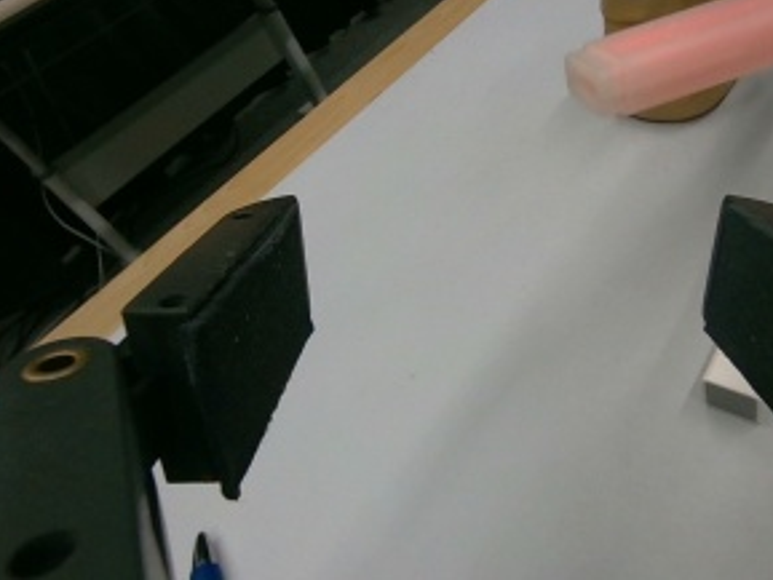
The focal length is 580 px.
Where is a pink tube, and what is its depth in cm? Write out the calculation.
Pixel: (691, 52)
Edge pixels: (708, 4), (733, 78)
Size in the image = sqrt((733 - 708)^2 + (78 - 4)^2) = 78 px
True size: about 2.0 cm
Distance from the camera = focal length * true size / size in the image = 580 * 2.0 / 78 = 14.9 cm
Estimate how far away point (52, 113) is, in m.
1.656
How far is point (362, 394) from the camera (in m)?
0.269
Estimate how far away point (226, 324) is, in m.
0.078
